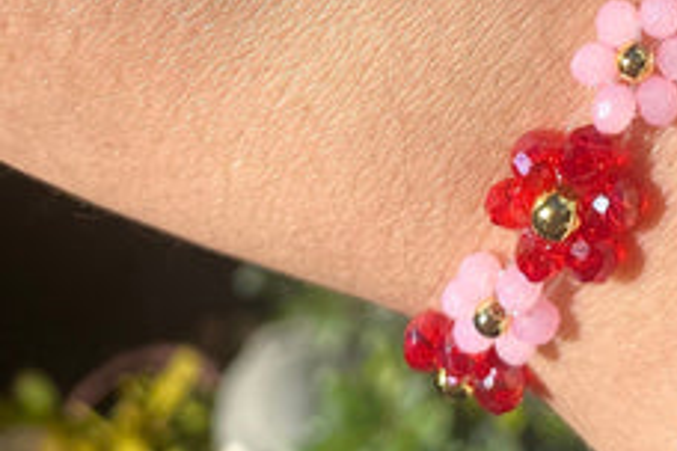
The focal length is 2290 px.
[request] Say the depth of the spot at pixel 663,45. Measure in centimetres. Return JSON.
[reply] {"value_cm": 17.5}
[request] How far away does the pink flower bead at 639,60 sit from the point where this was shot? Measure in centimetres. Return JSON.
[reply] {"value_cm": 17.4}
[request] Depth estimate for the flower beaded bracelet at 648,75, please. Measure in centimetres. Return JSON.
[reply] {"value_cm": 17.5}
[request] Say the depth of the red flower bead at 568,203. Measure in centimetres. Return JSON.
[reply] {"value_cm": 17.1}
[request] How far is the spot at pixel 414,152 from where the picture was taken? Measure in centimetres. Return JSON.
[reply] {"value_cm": 17.8}
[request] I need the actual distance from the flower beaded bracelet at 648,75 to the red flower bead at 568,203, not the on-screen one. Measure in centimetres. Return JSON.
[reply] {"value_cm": 1.2}
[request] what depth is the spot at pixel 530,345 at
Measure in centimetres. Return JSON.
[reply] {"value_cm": 17.7}
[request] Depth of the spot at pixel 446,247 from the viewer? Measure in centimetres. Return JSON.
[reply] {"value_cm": 18.1}
